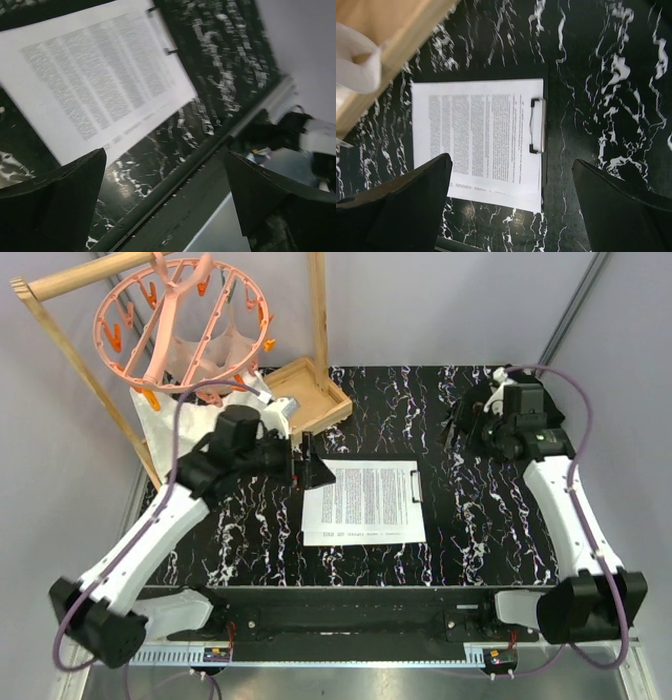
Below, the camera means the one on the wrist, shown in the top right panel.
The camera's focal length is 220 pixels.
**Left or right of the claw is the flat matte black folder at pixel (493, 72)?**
left

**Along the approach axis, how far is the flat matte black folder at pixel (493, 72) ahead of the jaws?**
approximately 10.5 inches

